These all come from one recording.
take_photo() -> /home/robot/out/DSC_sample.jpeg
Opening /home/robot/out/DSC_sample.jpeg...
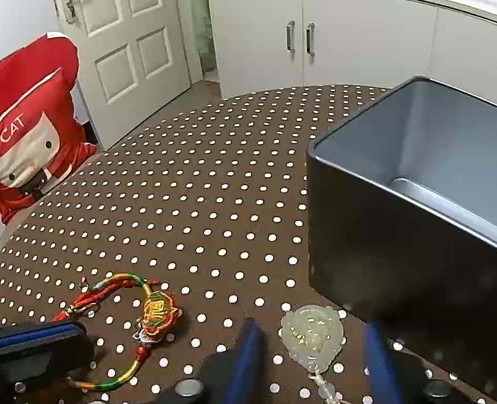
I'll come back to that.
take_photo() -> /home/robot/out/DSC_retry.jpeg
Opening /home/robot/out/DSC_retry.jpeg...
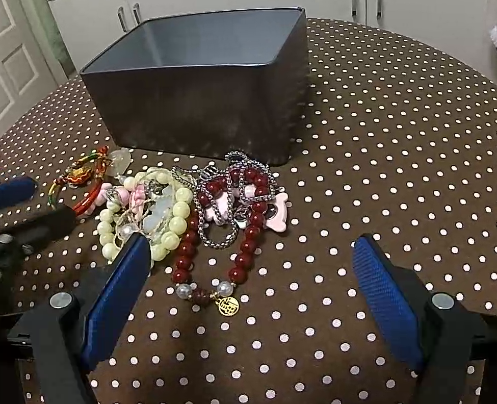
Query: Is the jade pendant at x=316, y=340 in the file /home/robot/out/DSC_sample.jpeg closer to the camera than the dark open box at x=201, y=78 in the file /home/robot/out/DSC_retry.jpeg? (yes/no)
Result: yes
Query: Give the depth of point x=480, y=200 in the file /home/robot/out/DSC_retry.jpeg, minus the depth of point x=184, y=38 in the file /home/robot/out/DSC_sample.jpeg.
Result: -1803 millimetres
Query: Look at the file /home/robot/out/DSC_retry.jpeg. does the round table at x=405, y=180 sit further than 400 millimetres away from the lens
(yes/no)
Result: no
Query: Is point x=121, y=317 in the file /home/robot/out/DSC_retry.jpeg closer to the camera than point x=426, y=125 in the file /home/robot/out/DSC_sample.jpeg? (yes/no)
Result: yes
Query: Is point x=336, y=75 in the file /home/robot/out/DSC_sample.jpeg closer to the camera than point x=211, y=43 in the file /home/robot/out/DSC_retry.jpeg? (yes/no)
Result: no
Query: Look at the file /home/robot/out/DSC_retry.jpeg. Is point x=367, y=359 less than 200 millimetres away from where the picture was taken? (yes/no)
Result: yes
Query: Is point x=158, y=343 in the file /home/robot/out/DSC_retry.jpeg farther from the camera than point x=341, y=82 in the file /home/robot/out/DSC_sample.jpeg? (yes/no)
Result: no
